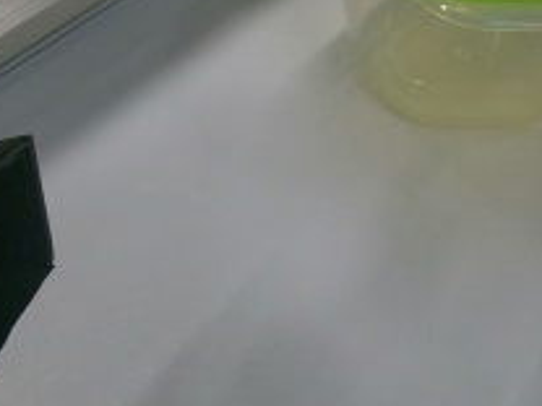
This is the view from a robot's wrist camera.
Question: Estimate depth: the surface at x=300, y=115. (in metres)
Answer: approximately 0.181 m

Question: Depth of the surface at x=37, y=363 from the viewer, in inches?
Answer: approximately 5.5 in

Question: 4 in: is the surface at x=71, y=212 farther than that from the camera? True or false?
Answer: true

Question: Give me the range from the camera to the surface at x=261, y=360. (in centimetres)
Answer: approximately 13.9 cm

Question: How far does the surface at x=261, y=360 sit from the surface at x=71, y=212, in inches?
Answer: approximately 2.8 in

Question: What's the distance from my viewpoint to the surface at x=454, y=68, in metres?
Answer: approximately 0.189 m

